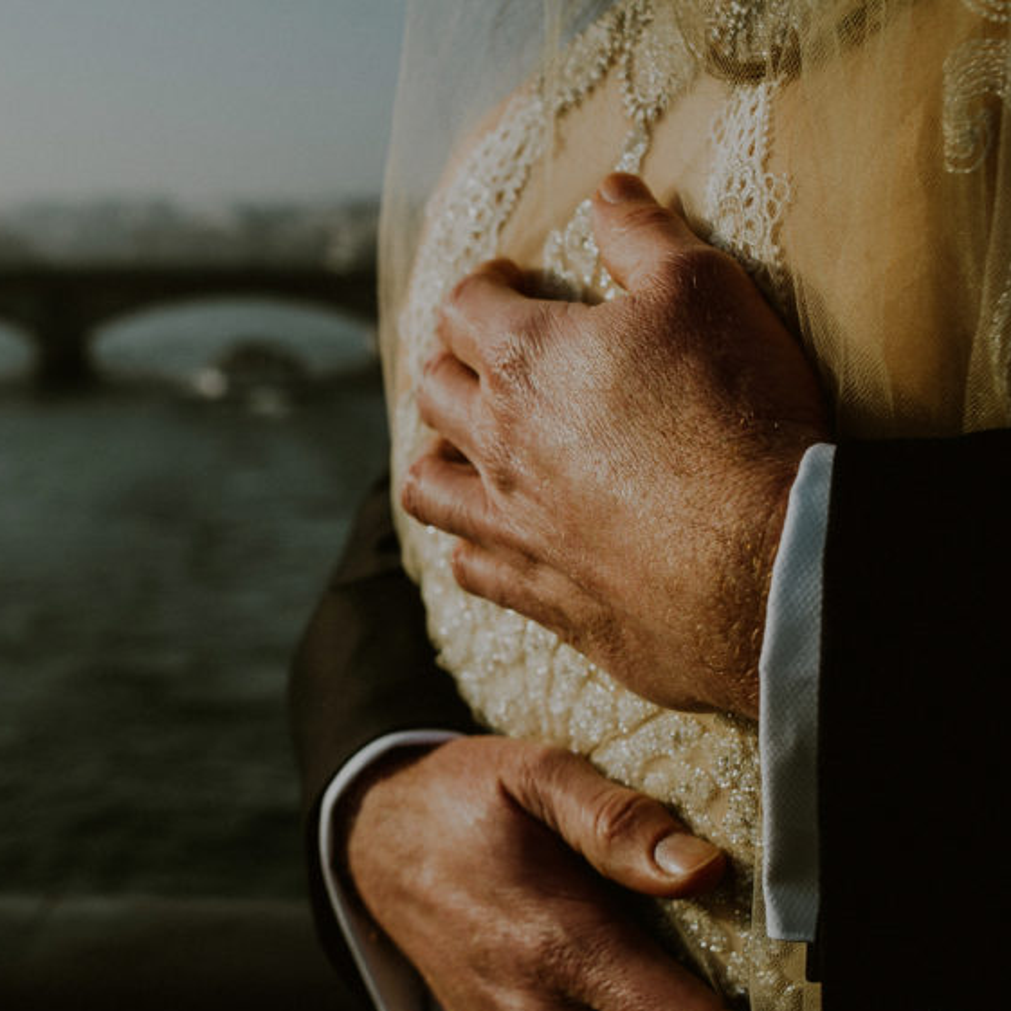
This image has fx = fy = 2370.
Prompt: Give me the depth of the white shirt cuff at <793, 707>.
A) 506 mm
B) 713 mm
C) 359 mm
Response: A

